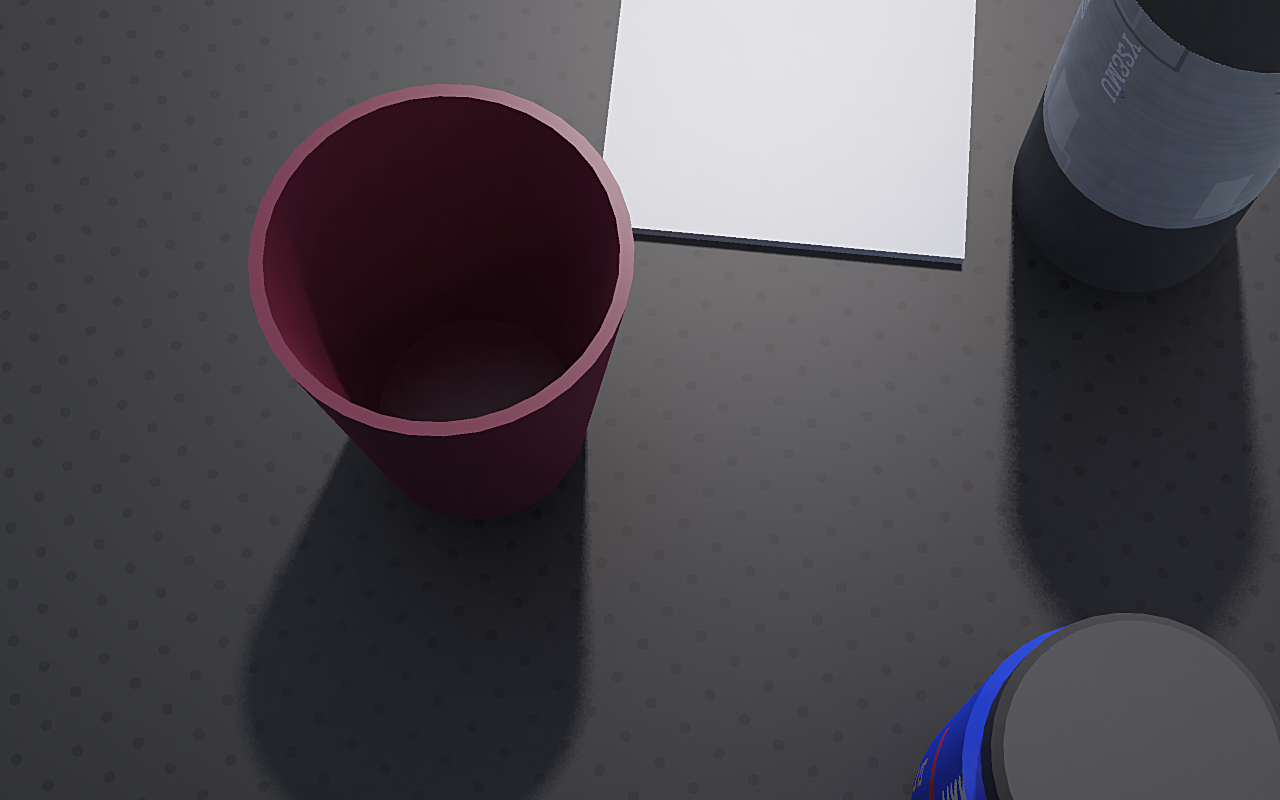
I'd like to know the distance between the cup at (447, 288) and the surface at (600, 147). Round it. About 0.07 m.
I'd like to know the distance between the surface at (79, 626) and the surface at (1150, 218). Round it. About 0.28 m.
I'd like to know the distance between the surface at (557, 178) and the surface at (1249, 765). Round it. About 0.19 m.
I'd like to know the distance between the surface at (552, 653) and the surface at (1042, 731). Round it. About 0.14 m.
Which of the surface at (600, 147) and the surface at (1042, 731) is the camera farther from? The surface at (600, 147).
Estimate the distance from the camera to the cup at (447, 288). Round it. About 0.47 m.
